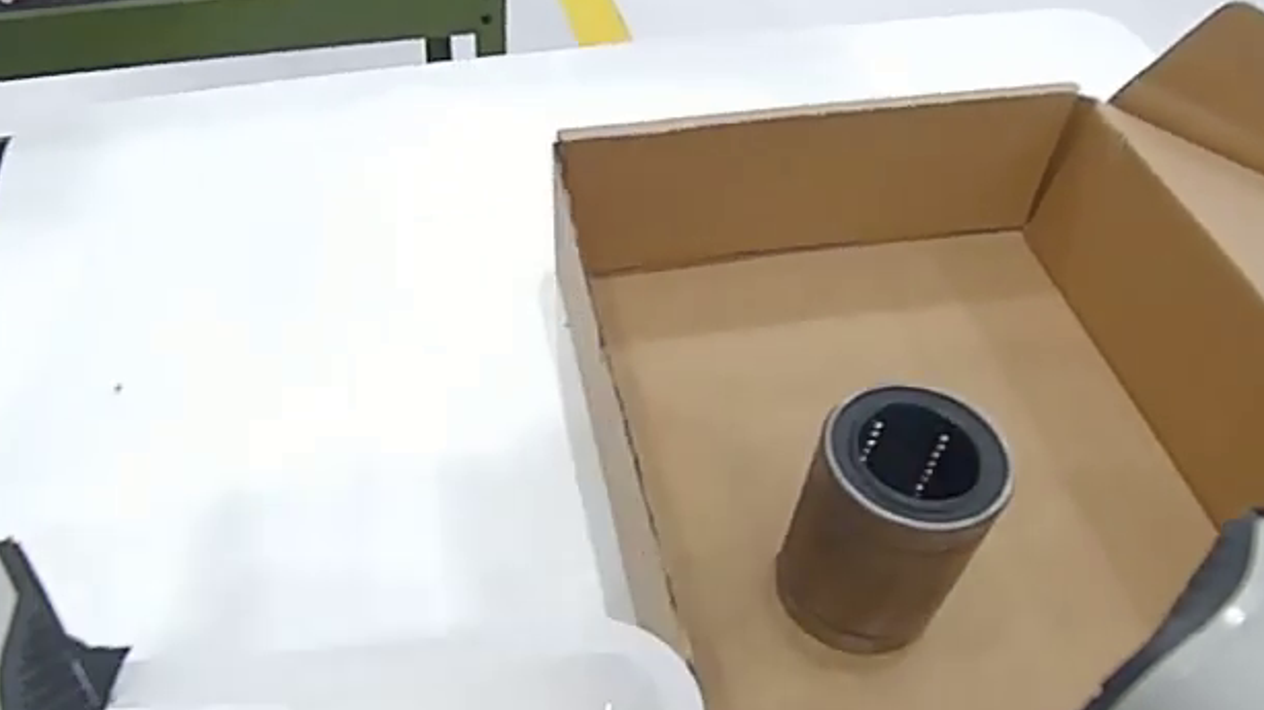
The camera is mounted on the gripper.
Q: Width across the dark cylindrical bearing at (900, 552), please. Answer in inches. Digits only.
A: 1.9
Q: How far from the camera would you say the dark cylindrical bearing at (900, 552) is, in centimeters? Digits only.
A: 25.6
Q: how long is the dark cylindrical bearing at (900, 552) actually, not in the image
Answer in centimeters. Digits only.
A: 8.1
